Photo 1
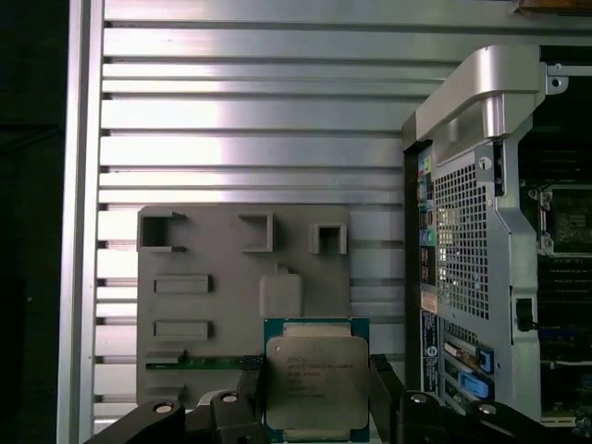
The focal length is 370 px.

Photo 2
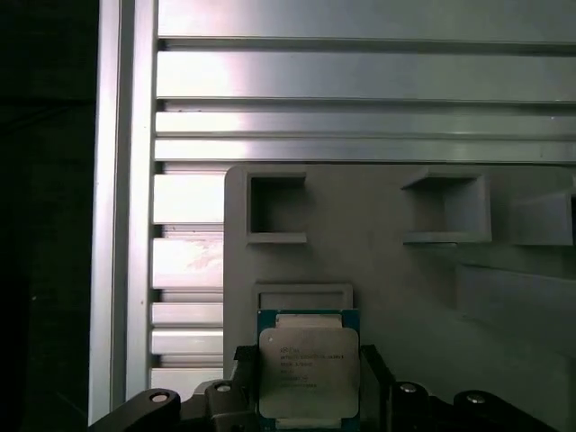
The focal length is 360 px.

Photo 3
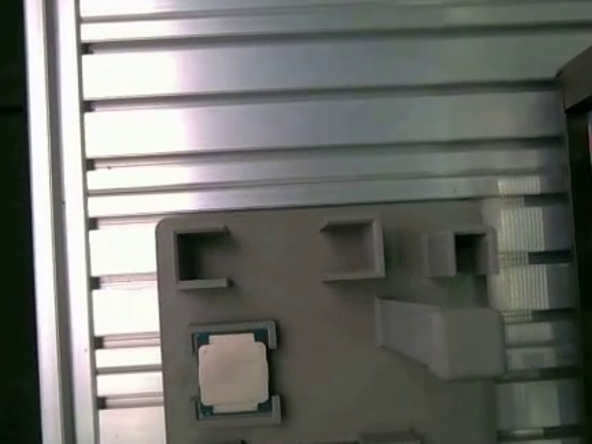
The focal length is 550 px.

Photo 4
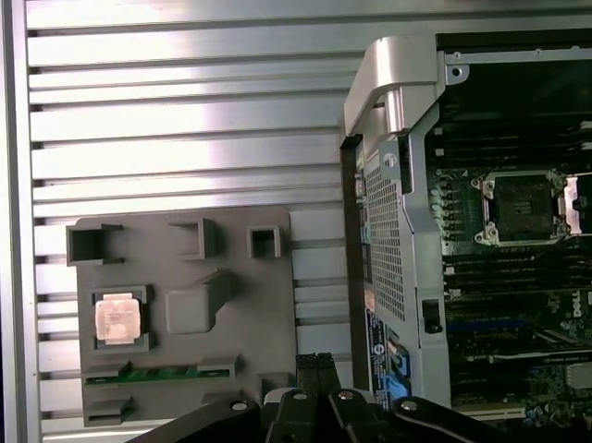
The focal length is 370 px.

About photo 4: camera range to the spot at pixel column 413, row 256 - 21 centimeters
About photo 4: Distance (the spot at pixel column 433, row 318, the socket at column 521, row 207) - 22 centimeters
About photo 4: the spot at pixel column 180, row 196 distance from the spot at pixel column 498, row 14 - 40 centimeters
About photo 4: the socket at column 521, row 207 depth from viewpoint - 36 centimeters
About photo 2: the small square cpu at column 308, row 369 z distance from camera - 15 centimeters
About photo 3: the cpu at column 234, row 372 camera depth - 33 centimeters
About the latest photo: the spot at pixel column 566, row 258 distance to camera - 36 centimeters
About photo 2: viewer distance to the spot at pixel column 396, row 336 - 21 centimeters
